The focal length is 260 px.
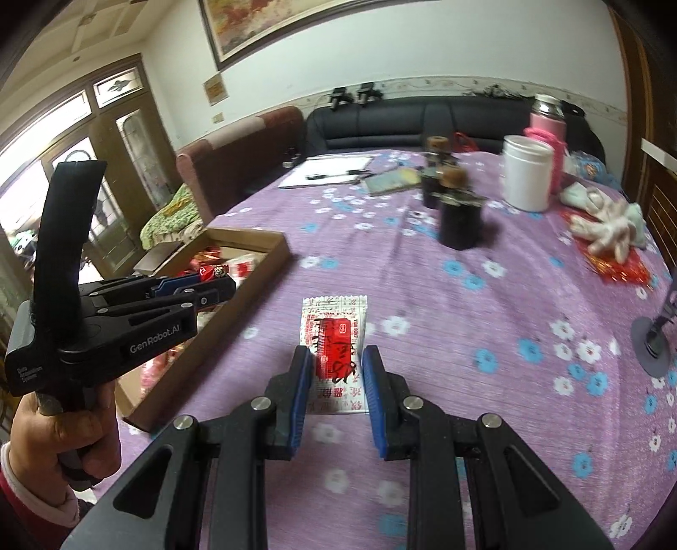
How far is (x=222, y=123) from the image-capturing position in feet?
6.763

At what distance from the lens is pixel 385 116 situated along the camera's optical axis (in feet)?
4.017

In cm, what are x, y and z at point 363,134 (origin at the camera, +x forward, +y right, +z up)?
(133.8, 15.6, 88.3)

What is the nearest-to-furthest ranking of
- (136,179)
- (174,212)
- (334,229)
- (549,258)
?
(549,258) → (334,229) → (174,212) → (136,179)

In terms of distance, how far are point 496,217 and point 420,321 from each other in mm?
197

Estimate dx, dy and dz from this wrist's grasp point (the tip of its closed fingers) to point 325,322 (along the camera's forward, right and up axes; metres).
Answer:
(0.009, -0.007, 0.016)

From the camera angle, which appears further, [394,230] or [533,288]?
[394,230]

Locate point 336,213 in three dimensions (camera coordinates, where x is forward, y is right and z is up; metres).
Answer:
(0.423, -0.001, 0.119)

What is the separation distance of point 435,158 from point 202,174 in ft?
4.130

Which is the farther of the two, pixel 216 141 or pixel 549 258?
pixel 216 141

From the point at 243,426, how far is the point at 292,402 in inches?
0.74

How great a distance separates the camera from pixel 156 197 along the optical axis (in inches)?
101.54

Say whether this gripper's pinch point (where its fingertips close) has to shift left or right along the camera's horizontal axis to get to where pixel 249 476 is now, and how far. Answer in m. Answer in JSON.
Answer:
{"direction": "left", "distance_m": 0.021}

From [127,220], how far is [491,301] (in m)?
3.468

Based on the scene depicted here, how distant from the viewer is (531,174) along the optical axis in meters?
0.276

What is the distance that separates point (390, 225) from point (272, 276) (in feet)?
0.579

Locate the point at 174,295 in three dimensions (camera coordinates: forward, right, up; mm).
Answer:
(141, -102, -6)

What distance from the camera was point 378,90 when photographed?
1.317m

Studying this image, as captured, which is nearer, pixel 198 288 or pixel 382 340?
pixel 198 288

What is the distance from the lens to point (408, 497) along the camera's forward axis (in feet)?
0.410

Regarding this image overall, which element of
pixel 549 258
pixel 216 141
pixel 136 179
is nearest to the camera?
pixel 549 258

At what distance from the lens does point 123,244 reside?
231.5cm

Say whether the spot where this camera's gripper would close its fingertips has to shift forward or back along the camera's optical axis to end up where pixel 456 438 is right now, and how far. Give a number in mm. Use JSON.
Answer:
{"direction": "back", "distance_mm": 68}

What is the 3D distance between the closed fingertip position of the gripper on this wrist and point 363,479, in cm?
10.1

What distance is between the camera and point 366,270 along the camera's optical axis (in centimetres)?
29.8

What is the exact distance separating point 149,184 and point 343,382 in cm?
355.0

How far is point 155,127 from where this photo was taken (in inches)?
87.29
